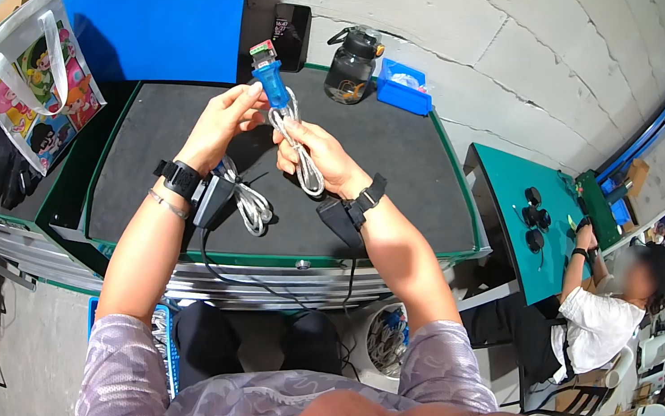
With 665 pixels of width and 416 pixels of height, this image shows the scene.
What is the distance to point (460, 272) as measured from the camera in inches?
63.27

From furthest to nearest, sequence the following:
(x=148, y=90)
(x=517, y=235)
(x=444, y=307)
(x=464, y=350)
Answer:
(x=517, y=235)
(x=148, y=90)
(x=444, y=307)
(x=464, y=350)

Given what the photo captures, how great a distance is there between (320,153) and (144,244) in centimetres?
23.8

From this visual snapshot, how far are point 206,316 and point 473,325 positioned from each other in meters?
1.330

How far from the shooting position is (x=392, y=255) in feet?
1.198

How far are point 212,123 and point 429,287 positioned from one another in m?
0.355

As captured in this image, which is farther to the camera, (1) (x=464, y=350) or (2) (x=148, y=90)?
(2) (x=148, y=90)

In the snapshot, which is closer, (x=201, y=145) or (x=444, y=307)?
(x=201, y=145)

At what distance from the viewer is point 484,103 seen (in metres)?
0.752

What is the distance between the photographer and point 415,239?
1.209ft

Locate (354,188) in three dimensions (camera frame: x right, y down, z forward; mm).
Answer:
(29, -26, 370)

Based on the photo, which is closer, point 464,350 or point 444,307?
point 464,350

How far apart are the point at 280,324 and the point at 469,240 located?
30.35 inches

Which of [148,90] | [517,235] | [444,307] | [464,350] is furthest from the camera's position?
[517,235]

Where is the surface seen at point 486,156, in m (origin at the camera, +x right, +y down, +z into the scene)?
(0.566, -0.181, 0.885)

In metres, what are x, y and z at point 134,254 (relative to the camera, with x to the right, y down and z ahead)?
(-0.217, 0.054, 0.244)

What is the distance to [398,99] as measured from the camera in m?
0.584

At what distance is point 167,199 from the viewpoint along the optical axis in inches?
11.06

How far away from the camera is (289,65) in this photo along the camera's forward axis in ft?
1.864

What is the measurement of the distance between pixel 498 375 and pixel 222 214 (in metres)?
1.811

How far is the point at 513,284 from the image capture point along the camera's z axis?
2.429 ft

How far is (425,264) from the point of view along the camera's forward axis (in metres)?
0.361

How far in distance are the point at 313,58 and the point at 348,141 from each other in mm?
240
